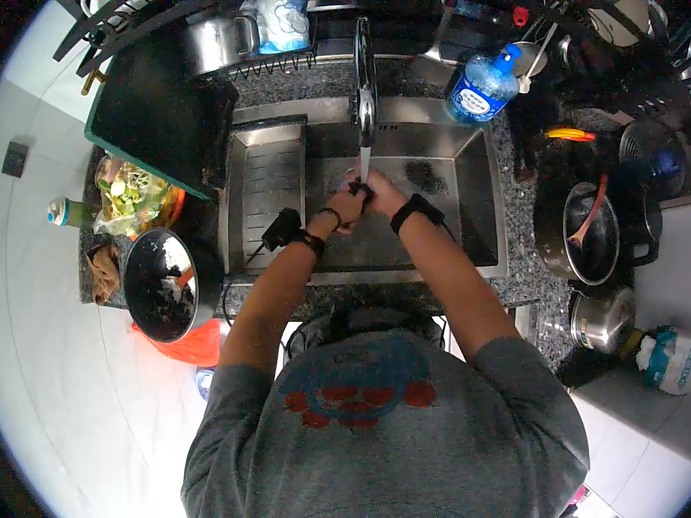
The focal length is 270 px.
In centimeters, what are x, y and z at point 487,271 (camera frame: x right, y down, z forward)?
(32.4, 3.1, 54.8)

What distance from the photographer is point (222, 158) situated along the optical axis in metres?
0.564

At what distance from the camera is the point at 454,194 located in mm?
708

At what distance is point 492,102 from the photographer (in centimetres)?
41.9

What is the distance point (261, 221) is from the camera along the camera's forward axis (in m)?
0.611

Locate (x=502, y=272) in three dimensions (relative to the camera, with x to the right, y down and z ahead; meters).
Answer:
(0.364, 0.033, 0.539)

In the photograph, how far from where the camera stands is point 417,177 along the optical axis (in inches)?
28.60

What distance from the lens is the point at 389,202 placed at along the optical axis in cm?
47.1

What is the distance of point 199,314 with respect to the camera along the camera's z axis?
0.519 meters

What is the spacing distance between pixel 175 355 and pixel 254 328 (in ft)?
2.738

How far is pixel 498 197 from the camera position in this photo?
21.28 inches

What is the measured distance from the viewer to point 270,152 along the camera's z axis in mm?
611

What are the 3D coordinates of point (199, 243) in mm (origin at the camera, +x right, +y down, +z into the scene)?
(-334, -34, 538)
